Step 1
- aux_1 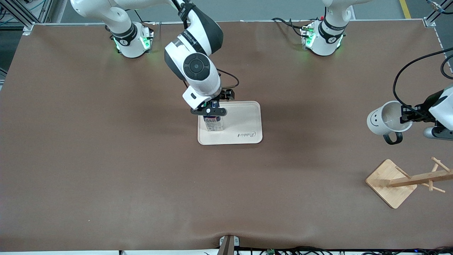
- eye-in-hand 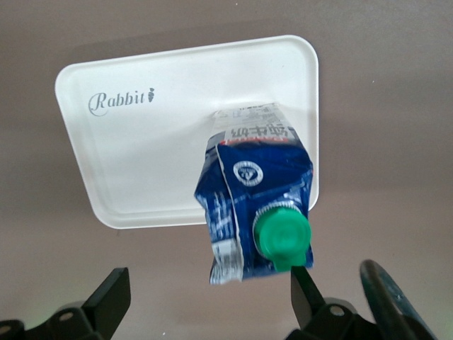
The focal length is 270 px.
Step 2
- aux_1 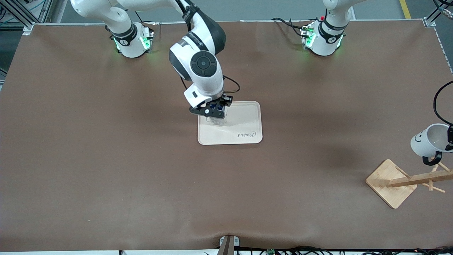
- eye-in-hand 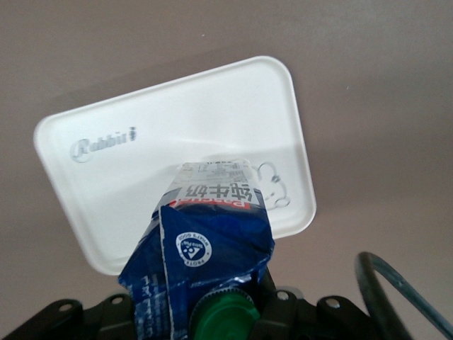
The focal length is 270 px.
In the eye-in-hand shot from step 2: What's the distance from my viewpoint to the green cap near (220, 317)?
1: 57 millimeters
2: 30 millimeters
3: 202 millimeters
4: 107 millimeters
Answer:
4
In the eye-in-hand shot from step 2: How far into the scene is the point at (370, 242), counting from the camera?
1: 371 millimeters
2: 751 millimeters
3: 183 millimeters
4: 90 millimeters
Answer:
1
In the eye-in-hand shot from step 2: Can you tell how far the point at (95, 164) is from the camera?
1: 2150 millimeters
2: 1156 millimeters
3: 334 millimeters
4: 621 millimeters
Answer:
3
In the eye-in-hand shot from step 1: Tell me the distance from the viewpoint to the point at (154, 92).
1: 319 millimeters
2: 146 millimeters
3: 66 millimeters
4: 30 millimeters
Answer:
1
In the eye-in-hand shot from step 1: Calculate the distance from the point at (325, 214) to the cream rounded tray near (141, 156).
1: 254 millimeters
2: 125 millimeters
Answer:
1
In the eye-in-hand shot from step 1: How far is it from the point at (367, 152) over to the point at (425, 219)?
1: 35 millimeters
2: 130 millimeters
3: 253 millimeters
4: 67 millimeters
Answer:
2
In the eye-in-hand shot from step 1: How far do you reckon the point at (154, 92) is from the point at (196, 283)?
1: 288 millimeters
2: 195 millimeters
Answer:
1
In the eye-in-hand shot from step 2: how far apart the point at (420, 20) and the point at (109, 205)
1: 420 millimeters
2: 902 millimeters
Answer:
1
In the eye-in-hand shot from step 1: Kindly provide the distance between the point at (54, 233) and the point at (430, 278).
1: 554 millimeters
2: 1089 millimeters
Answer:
1
